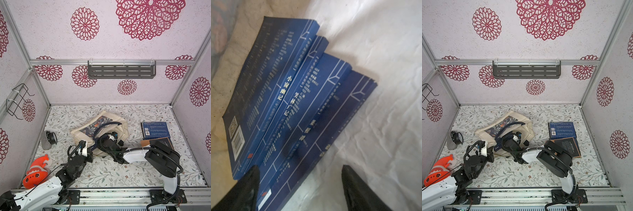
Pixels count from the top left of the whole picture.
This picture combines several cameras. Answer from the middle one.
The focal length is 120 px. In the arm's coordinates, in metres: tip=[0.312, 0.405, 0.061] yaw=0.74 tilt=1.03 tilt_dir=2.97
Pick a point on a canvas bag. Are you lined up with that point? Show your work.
Canvas bag: at (409, 93)
Going straight down, the gripper lands at: (313, 170)
Offset right in the picture ≈ 0.072 m
Offset up in the picture ≈ 0.051 m
Picture right, in the arm's axes = (cos(yaw), sin(yaw)) = (cos(0.74), sin(0.74)) = (0.738, 0.674)
Picture up, in the arm's axes = (-sin(yaw), cos(yaw)) = (-0.674, 0.738)
Move = offset right * picture right + offset up * picture up = 0.072 * (0.738, 0.674) + 0.051 * (-0.674, 0.738) = (0.019, 0.086) m
Target = tip + move = (0.312, 0.405) + (0.019, 0.086) = (0.331, 0.491) m
Length of the move = sqrt(0.019^2 + 0.086^2) = 0.088 m
Lined up (within 0.02 m)? 0.088 >= 0.02, so no
